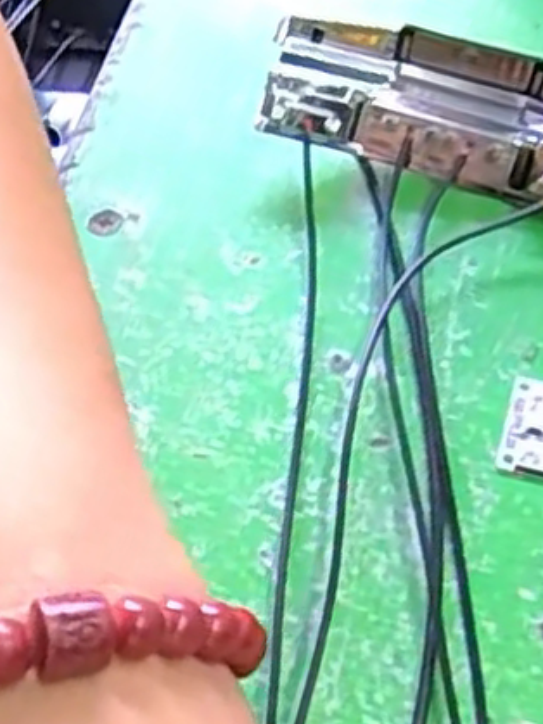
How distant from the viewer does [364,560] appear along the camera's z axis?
235 mm

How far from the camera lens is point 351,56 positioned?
0.981 ft

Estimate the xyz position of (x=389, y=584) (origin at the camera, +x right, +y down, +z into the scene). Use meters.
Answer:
(0.025, 0.046, 0.232)

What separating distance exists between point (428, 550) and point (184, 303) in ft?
0.291

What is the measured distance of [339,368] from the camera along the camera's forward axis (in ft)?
0.865

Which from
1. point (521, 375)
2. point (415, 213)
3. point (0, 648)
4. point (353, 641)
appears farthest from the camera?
point (415, 213)

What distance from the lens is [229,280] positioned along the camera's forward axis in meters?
0.282

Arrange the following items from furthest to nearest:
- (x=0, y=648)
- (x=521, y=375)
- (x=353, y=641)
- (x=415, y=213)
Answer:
1. (x=415, y=213)
2. (x=521, y=375)
3. (x=353, y=641)
4. (x=0, y=648)

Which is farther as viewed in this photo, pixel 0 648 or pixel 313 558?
pixel 313 558

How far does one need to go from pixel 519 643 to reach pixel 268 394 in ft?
0.257

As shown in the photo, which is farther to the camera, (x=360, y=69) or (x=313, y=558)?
(x=360, y=69)

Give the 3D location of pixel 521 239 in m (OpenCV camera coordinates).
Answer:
(0.064, -0.032, 0.281)

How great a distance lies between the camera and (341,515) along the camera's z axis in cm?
24.2

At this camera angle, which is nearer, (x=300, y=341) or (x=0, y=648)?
(x=0, y=648)

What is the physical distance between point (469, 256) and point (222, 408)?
0.075 meters

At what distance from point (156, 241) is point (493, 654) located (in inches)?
5.32

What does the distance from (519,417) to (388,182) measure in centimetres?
8.0

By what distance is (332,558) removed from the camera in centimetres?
23.5

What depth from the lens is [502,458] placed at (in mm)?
247

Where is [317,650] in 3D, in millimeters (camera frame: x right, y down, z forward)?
(9, 59, 225)

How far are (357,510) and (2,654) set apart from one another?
11.8cm

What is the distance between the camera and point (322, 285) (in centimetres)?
27.8

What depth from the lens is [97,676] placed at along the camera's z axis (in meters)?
0.143
